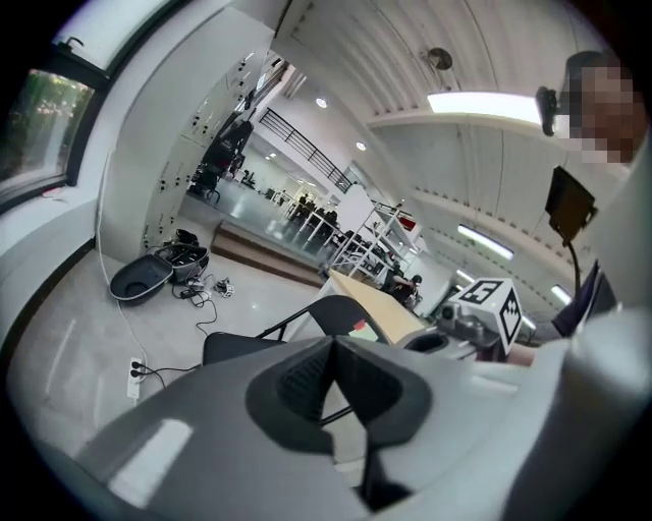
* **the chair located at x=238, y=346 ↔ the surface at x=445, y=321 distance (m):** 0.7
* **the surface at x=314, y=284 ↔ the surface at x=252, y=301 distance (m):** 1.3
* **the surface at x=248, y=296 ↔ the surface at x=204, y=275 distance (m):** 0.4
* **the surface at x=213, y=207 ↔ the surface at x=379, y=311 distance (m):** 2.3
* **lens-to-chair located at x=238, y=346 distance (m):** 0.5
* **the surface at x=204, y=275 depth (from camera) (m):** 1.1
